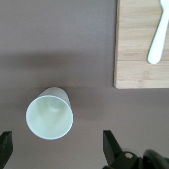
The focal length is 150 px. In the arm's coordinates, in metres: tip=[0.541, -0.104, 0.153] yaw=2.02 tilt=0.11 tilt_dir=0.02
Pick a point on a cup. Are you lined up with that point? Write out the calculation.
Cup: pixel (49, 117)
Where the gripper would land: (63, 96)
Offset right in the image ≈ -0.028 m
Offset up in the image ≈ -0.047 m
Image right, in the arm's axes = (cos(yaw), sin(yaw)) = (cos(2.02), sin(2.02)) = (-0.434, 0.901)
Image up, in the arm's axes = (-sin(yaw), cos(yaw)) = (-0.901, -0.434)
Move = offset right · image right + offset up · image up = -0.028 · (-0.434, 0.901) + (-0.047) · (-0.901, -0.434) = (0.054, -0.005) m
Goal = tip + move = (0.541, -0.104) + (0.054, -0.005) = (0.595, -0.109) m
Distance to move = √(0.054² + (-0.005)²) = 0.054 m
Lined up (within 0.02 m)? 0.054 ≥ 0.02, so no
